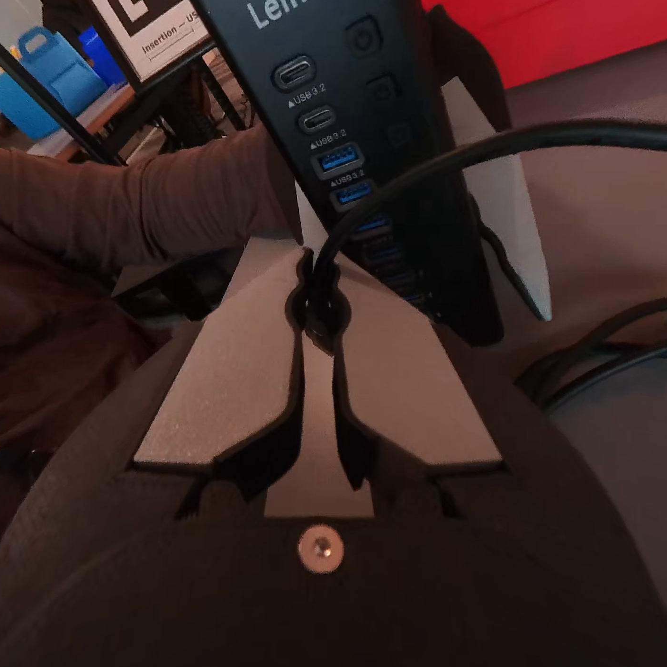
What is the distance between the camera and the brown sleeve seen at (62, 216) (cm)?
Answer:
35.4 centimetres.
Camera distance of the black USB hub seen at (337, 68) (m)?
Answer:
0.091 metres.
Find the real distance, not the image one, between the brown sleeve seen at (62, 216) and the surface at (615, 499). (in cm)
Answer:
45.3 centimetres.
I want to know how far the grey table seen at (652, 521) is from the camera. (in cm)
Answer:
13.0 centimetres.
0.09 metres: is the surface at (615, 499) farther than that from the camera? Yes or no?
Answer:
Yes.
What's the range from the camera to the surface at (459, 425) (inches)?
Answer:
2.9 inches.
